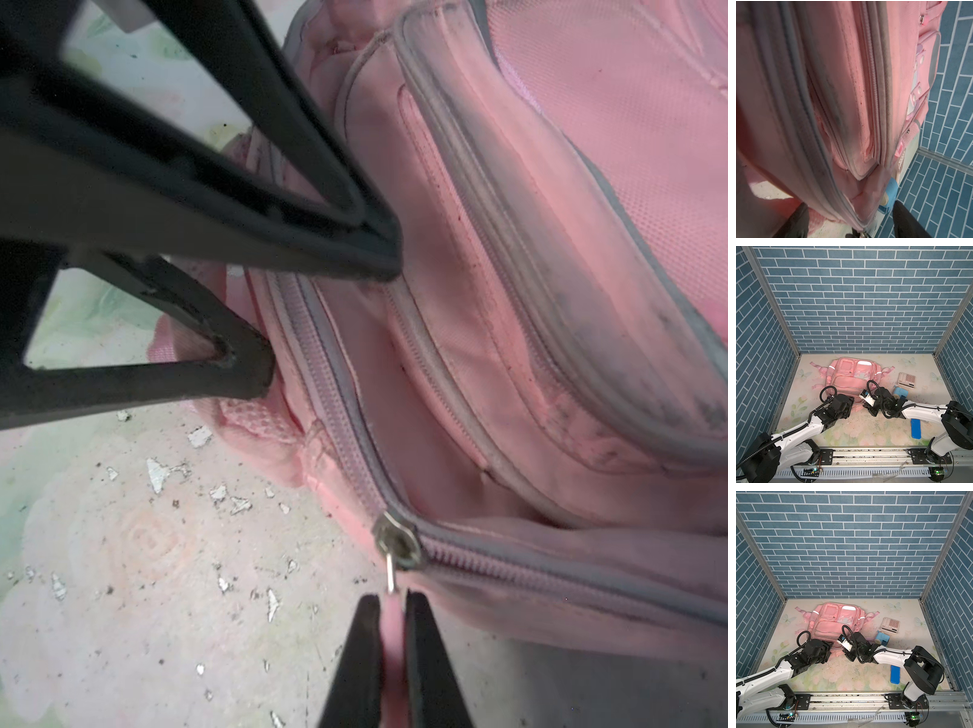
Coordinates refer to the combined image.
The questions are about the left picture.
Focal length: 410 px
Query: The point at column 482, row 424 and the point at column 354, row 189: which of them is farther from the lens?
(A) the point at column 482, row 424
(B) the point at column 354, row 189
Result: (A) the point at column 482, row 424
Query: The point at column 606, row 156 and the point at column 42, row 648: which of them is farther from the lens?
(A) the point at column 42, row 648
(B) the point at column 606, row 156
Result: (A) the point at column 42, row 648
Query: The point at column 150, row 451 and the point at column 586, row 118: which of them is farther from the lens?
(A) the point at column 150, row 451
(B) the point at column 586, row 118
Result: (A) the point at column 150, row 451
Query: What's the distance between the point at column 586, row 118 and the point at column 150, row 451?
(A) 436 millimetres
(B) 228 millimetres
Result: (B) 228 millimetres
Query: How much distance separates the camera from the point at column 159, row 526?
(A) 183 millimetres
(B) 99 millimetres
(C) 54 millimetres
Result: (A) 183 millimetres
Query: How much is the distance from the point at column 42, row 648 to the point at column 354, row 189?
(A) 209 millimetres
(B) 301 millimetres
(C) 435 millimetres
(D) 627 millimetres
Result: (A) 209 millimetres
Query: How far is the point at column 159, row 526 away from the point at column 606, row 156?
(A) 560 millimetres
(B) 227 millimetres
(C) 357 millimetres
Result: (B) 227 millimetres
